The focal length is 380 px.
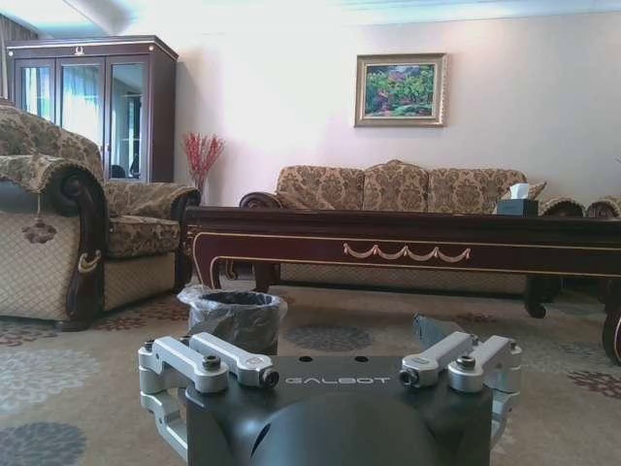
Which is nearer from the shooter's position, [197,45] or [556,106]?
[556,106]

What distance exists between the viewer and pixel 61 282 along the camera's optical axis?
1.441 metres

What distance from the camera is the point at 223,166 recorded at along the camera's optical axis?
373.6cm

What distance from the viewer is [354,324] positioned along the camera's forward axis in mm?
1744

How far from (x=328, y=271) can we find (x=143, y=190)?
1274mm

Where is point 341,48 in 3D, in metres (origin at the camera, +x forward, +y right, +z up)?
(3.504, 0.330, 1.739)

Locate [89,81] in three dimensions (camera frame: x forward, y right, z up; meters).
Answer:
(3.526, -2.018, 1.447)

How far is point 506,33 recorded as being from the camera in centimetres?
326.2

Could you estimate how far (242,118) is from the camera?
3.689m

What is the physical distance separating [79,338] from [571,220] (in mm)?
1804

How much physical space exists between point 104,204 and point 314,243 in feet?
2.866

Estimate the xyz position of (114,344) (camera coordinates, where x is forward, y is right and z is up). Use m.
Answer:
(1.361, -0.686, -0.392)

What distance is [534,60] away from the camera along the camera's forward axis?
3.227 metres

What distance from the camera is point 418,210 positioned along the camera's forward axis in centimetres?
308.9

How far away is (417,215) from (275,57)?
9.423 ft

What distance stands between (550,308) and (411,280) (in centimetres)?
81.3

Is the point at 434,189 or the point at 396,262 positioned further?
the point at 434,189

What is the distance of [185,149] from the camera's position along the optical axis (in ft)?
11.685

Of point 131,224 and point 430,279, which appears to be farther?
point 430,279

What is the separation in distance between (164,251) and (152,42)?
230.0 cm

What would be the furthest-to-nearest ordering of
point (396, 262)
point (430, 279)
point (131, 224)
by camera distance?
point (430, 279) → point (131, 224) → point (396, 262)

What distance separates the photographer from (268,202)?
8.942 feet

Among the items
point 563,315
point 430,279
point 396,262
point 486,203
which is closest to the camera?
point 396,262
